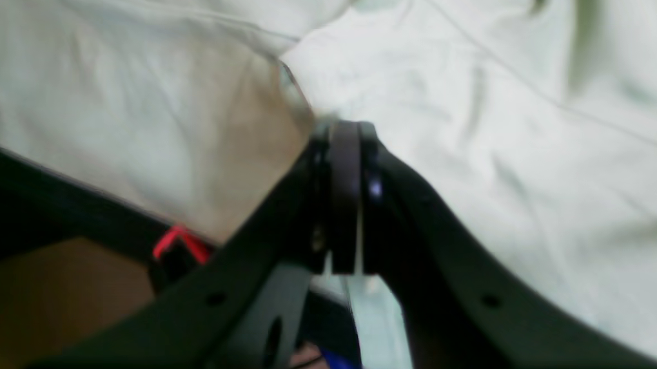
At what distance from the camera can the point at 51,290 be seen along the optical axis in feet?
0.81

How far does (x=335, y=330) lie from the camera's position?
182 mm

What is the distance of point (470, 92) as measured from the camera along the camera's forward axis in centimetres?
14.5

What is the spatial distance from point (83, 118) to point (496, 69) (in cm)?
22.6

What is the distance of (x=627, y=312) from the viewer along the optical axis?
0.14 metres

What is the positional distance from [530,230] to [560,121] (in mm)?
48

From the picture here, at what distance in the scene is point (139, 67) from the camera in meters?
0.20

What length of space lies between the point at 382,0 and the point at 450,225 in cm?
10.9

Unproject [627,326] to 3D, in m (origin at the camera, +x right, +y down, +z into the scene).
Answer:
(0.127, 0.060, 0.142)

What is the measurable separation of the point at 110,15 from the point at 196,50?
0.185ft

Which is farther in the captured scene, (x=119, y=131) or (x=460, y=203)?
(x=119, y=131)

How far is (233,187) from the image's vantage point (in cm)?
19.2

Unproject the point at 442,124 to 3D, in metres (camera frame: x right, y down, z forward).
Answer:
(0.047, -0.025, 0.142)

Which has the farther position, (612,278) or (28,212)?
(28,212)

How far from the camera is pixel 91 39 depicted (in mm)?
203

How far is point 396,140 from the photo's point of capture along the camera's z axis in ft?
0.47

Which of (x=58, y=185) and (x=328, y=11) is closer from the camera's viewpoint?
(x=328, y=11)

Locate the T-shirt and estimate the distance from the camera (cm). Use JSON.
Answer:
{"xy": [518, 136], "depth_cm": 14.4}
